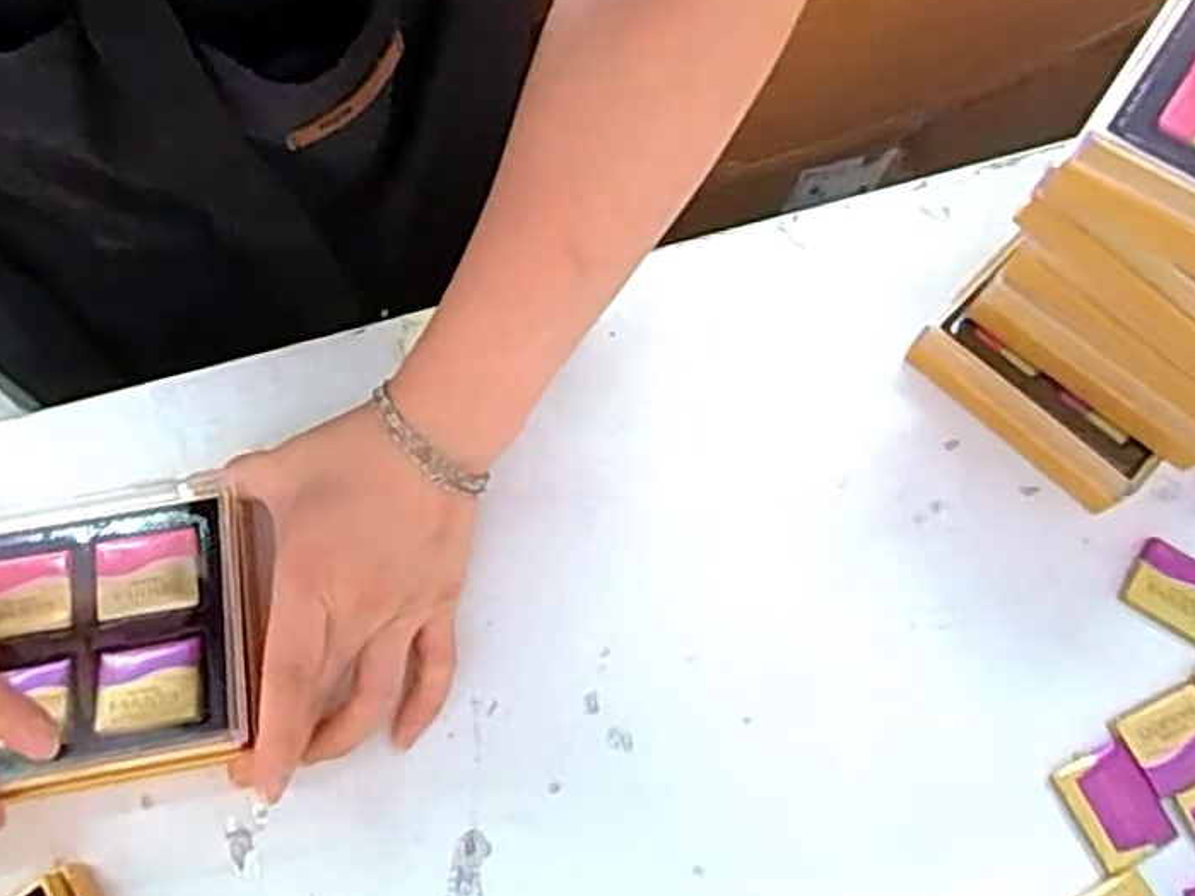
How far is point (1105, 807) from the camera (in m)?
0.396
